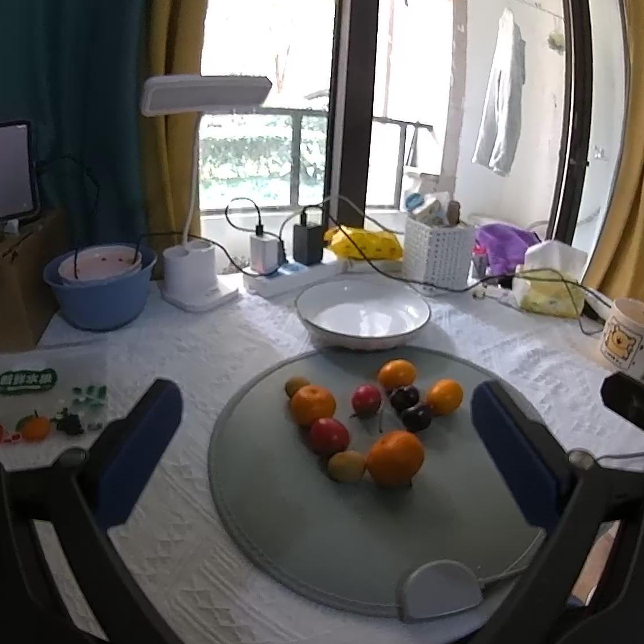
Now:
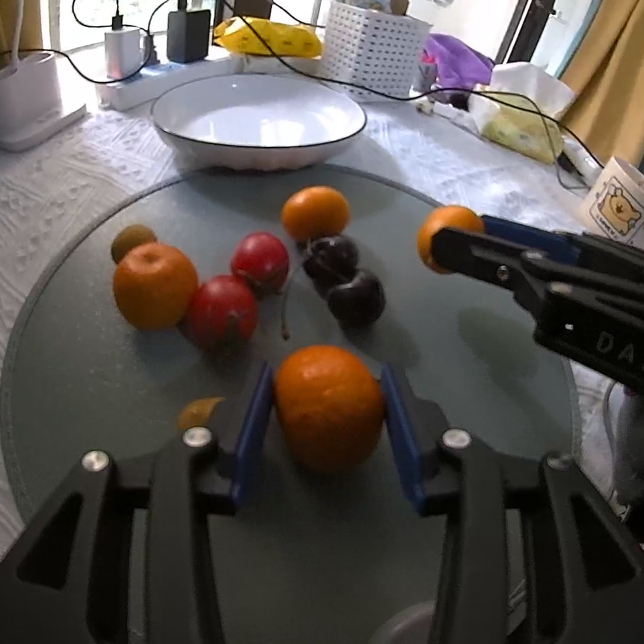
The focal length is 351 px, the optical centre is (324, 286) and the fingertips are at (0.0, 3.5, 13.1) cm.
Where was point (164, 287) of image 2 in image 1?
[321, 405]
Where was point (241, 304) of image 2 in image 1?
[359, 415]
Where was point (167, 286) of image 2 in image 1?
[323, 405]
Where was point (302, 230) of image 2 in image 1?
[389, 384]
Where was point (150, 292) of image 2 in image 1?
[314, 406]
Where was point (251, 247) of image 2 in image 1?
[362, 391]
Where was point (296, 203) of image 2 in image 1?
[386, 369]
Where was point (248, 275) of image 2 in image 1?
[361, 404]
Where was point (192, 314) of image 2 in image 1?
[334, 419]
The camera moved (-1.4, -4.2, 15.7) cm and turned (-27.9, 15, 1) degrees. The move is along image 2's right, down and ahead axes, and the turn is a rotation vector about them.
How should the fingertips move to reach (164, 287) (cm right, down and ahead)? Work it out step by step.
Same point in image 1: (321, 405)
Lens distortion: too large to triangulate
Estimated depth: about 13.0 cm
Right of the camera: about -6.4 cm
Down from the camera: about 0.0 cm
From the fingertips = (right, down, depth) - fingertips = (-6.4, 0.0, 13.0) - (0.0, 3.5, 13.1) = (-6.4, -3.5, -0.1) cm
Between the fingers? no
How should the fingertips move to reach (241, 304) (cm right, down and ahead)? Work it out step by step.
Same point in image 1: (359, 415)
Lens distortion: too large to triangulate
Estimated depth: about 13.4 cm
Right of the camera = (x - centre x) * depth / focal length = (241 - 324) * 13.4 / 351 = -3.2 cm
Down from the camera = (y - centre y) * depth / focal length = (304 - 286) * 13.4 / 351 = 0.7 cm
From the fingertips = (right, down, depth) - fingertips = (-3.2, 0.7, 13.4) - (0.0, 3.5, 13.1) = (-3.2, -2.8, 0.3) cm
Between the fingers? no
